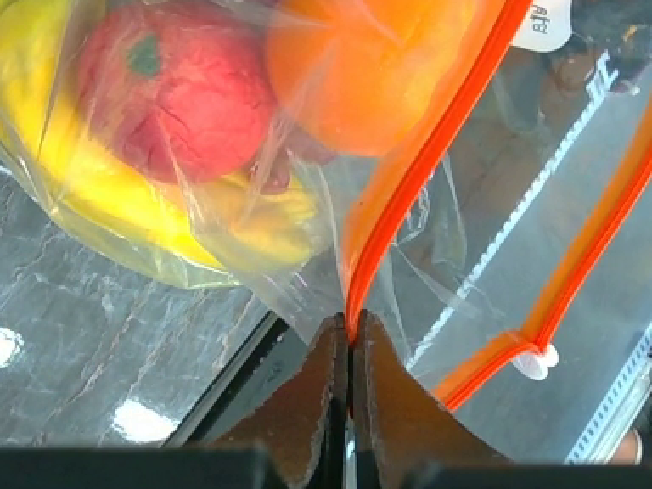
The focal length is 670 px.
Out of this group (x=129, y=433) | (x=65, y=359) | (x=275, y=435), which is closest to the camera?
(x=275, y=435)

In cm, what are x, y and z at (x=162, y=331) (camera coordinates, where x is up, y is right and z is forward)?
(-4.6, -8.5, 35.3)

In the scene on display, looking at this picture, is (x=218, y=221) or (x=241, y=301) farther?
(x=241, y=301)

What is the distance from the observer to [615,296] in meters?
0.690

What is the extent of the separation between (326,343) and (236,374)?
0.281 m

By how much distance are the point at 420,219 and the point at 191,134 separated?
25.9 centimetres

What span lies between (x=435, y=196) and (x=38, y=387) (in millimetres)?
272

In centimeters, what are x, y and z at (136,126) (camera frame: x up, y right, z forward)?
(3.8, -6.1, 22.0)

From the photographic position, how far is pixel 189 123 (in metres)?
0.217

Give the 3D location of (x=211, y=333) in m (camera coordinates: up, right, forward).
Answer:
(-0.050, -0.063, 0.373)

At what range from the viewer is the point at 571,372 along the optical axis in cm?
67.6

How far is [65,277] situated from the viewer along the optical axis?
0.311m

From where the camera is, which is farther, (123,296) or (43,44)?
(123,296)

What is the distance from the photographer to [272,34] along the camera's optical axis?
213 millimetres

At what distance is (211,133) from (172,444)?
0.225m

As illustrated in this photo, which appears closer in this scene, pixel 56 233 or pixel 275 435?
pixel 275 435

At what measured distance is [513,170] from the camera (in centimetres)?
50.4

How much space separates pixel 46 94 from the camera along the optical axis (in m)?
0.222

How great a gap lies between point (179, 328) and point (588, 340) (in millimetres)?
478

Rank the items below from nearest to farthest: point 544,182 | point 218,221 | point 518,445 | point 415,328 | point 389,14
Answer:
point 389,14, point 218,221, point 415,328, point 544,182, point 518,445

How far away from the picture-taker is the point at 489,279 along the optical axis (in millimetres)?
526

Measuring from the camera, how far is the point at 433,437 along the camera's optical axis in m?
0.082

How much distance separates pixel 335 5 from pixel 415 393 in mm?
140
